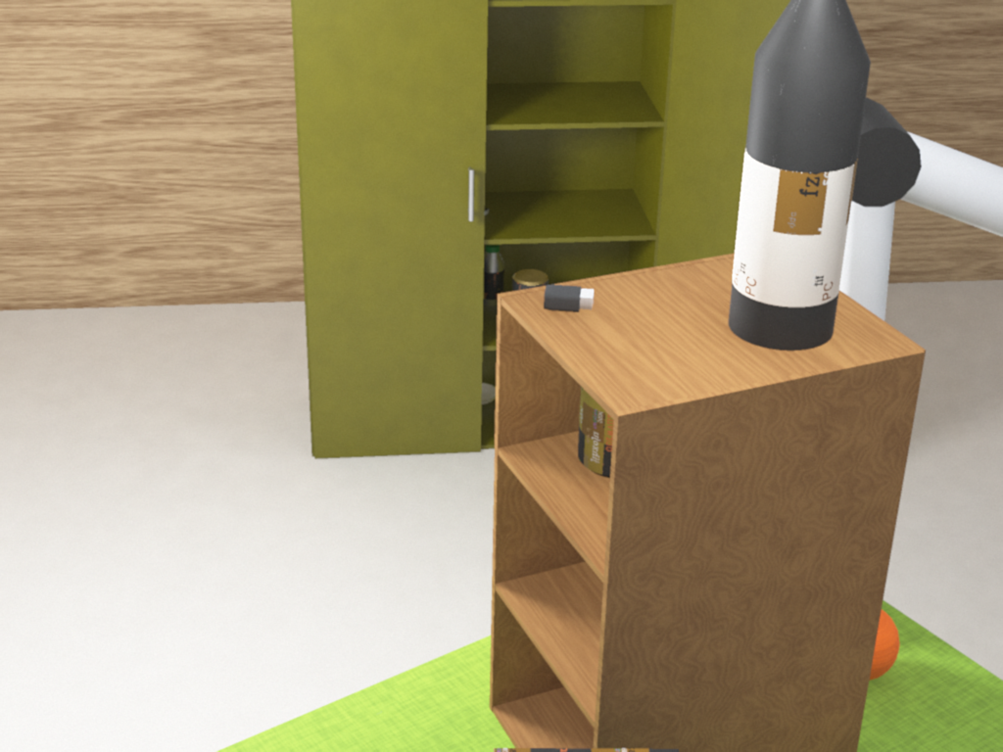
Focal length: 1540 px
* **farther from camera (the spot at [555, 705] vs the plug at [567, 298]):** The spot at [555, 705]
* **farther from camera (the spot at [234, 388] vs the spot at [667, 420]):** The spot at [234, 388]
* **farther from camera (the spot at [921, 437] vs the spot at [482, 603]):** The spot at [921, 437]
